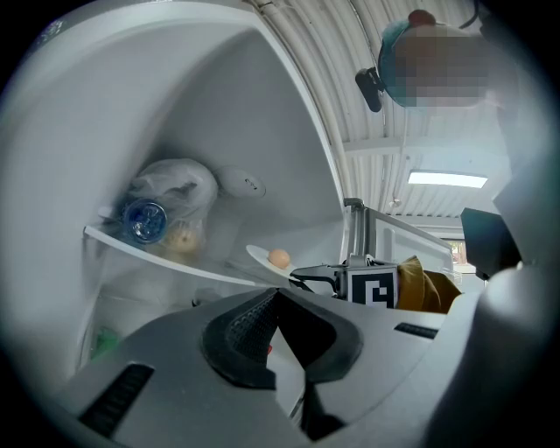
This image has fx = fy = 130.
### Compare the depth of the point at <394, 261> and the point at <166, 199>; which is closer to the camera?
the point at <166, 199>

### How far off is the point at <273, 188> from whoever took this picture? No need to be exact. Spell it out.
eleven inches

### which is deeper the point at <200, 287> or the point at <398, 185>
the point at <398, 185>

